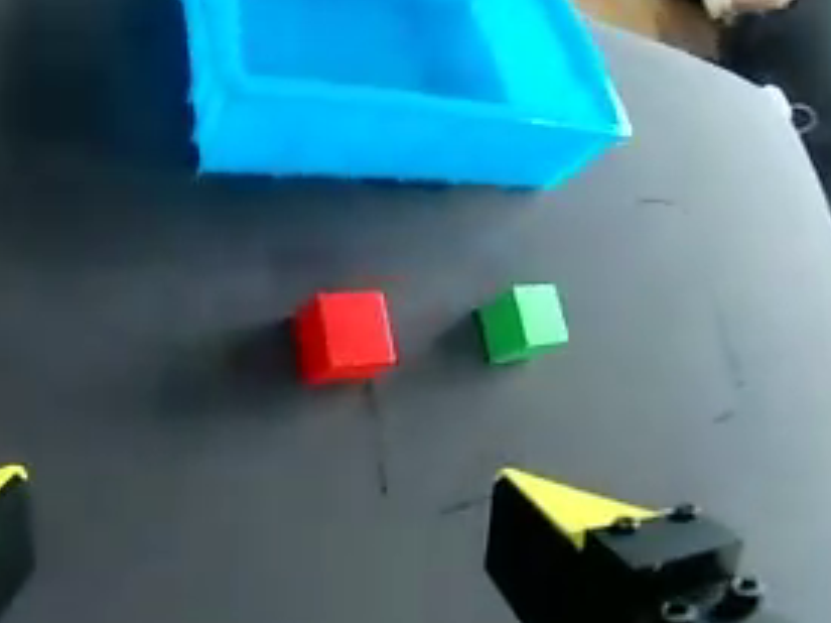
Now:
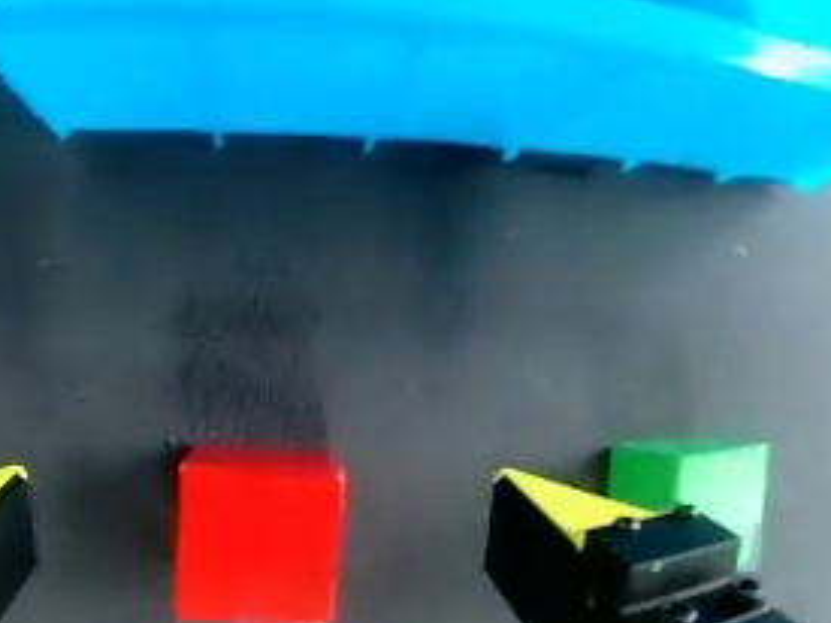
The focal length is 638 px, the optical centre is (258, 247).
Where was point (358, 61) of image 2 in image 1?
[360, 133]
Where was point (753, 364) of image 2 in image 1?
[539, 272]
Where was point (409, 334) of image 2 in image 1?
[375, 262]
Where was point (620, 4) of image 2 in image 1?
[459, 104]
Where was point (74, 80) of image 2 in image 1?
[239, 139]
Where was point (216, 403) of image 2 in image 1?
[299, 299]
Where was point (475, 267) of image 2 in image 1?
[397, 232]
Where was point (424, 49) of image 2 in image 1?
[388, 126]
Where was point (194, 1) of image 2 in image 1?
[331, 104]
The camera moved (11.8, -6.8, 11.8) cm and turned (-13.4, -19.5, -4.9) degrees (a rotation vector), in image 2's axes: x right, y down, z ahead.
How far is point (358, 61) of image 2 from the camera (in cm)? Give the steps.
Same point in image 1: (360, 133)
Lens distortion: small
Without the rotation = (360, 133) rotated by (13.4, 19.5, 4.9) degrees = (645, -37)
Parallax in x = 645 - 358 = 287 px
Pixels from centre = 645 - 258 = 387 px
Depth = (focal length × move right - pixels from centre × move ahead) / parallax = (638 × 11.8 - 387 × 11.8) / 287 = (7528.4 - 4566.6) / 287 = 2961.8 / 287 = 10.3 cm
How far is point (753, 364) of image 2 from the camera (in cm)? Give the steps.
Same point in image 1: (539, 272)
Lens distortion: too large to triangulate
Depth ≈ 13.1 cm
